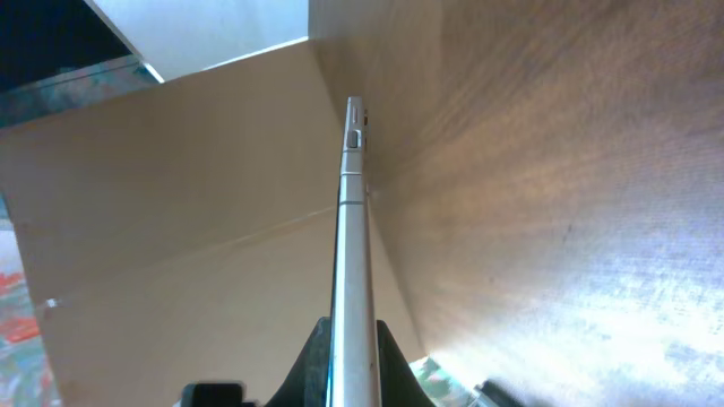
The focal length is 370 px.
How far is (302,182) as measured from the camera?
2.874 feet

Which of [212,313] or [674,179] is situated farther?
[212,313]

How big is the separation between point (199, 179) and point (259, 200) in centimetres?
14.7

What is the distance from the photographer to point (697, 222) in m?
0.17

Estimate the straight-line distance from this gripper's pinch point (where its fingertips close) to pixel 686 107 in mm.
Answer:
173

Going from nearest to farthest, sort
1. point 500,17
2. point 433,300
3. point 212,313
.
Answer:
point 500,17 → point 433,300 → point 212,313

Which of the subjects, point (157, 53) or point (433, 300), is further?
point (157, 53)

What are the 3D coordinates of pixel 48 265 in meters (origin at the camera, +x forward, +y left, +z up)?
(0.804, 0.687, -0.138)

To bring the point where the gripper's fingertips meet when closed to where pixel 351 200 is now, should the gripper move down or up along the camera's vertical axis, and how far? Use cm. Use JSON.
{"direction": "up", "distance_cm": 3.5}

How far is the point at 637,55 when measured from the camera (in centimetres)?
17.0

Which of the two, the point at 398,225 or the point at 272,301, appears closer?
the point at 398,225

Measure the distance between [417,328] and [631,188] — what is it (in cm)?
67.9

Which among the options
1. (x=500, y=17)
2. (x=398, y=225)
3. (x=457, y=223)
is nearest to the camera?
(x=500, y=17)

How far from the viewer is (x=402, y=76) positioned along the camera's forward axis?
1.433 feet

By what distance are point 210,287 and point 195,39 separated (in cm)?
53.7

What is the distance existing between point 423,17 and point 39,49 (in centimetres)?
107.0

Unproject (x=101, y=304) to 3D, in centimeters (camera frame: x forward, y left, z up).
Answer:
(80.6, 57.0, -22.6)

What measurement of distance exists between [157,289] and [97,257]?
15.2 cm

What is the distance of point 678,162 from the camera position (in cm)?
16.8

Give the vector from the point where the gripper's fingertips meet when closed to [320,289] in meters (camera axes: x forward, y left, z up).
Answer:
(0.761, 0.088, -0.169)

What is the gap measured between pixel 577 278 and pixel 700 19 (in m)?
0.17

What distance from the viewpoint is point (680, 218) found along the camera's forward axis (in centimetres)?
17.6

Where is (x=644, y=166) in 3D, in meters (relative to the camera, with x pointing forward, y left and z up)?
(0.185, -0.145, 0.018)

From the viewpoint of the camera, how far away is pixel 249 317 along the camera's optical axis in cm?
83.2

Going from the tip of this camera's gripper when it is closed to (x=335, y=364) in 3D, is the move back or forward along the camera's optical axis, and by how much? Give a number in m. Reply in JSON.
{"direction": "back", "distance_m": 0.029}

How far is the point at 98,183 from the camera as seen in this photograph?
82.9cm

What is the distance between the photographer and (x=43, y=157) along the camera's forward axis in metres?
0.82
